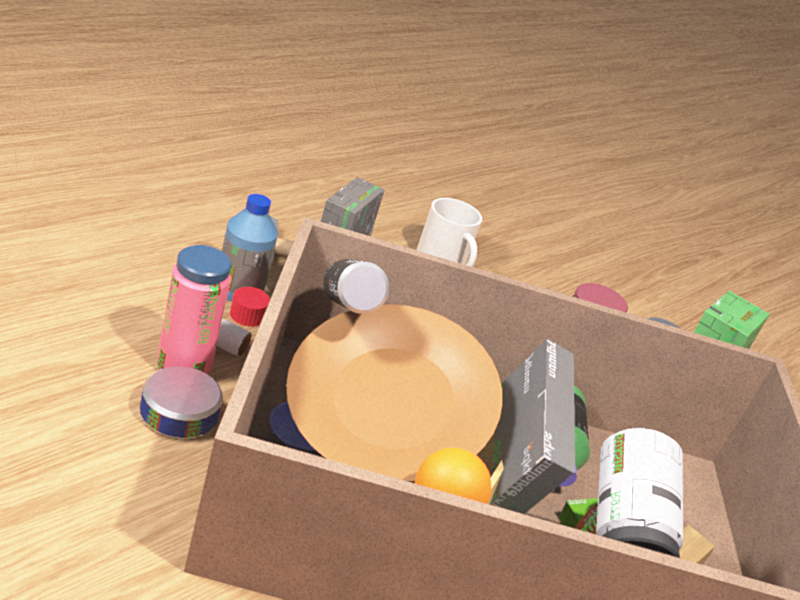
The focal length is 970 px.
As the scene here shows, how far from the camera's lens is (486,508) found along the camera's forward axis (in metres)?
0.824

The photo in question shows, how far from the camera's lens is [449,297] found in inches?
45.85

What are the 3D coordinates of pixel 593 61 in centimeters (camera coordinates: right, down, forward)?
(51.0, -62.9, 257.0)

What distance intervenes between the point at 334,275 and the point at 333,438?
0.574 feet

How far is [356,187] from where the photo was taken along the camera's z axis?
3.959 feet

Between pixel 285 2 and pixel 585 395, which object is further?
pixel 285 2

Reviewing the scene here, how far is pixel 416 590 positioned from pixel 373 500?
0.112 metres

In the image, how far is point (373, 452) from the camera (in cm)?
96.6

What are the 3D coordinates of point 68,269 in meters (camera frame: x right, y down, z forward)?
(-0.414, -0.038, 1.218)

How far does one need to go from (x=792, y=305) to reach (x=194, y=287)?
3.690ft

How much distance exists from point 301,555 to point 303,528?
34 millimetres

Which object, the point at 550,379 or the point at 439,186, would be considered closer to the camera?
the point at 550,379

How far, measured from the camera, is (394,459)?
96.0 centimetres

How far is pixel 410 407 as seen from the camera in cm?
100.9

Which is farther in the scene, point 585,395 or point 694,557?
point 585,395

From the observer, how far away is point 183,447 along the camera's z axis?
102.3 centimetres

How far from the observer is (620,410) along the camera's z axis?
1227mm

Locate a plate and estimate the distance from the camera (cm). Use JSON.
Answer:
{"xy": [393, 389], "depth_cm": 102.2}
